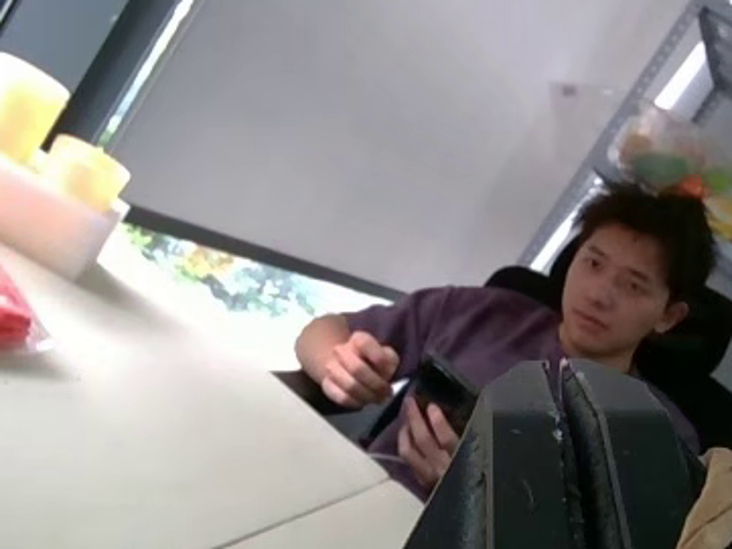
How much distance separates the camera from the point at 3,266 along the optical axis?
24.86 inches

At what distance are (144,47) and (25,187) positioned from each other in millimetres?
411

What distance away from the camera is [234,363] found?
729 mm

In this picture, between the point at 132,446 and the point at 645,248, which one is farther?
the point at 645,248

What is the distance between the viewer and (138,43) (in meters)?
1.012

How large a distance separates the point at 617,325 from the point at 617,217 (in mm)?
153

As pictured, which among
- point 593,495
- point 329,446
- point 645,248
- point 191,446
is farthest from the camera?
point 645,248

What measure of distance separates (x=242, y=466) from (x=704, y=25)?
1.444m

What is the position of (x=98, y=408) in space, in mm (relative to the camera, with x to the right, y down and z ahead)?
(-166, 85, 519)

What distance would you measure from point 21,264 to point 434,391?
0.451 m

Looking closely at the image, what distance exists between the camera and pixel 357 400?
947mm

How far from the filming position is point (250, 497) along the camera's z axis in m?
0.528

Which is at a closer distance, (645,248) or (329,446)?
(329,446)

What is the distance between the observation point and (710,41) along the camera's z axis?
5.418 ft

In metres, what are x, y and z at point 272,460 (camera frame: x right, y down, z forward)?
(-0.068, 0.139, 0.597)

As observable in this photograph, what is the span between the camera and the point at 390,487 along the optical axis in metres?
0.686

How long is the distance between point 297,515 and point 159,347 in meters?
0.202

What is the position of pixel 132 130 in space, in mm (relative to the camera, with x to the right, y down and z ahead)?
(-284, -176, 1048)

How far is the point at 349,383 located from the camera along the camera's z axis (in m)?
0.944

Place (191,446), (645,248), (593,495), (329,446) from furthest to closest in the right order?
(645,248) → (329,446) → (191,446) → (593,495)

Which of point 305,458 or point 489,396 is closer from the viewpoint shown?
point 489,396

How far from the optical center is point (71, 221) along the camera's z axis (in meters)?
0.670

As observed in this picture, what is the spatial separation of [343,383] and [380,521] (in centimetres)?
34.2
